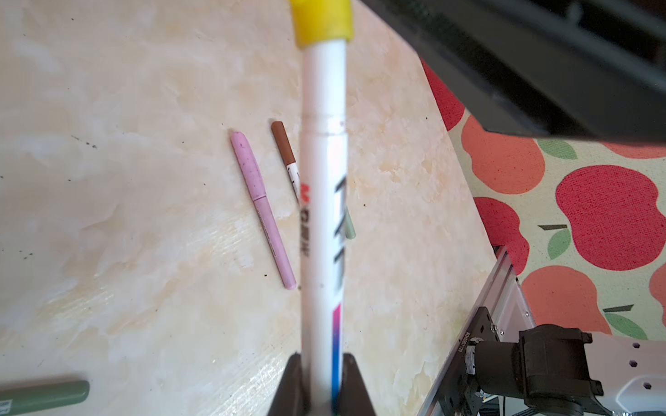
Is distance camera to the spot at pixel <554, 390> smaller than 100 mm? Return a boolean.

false

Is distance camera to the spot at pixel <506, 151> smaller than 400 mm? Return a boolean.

false

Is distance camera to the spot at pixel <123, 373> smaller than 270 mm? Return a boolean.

true

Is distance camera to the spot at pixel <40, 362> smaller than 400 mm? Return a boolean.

true

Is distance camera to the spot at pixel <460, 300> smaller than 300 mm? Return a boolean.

false

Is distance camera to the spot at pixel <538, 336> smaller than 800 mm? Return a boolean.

true

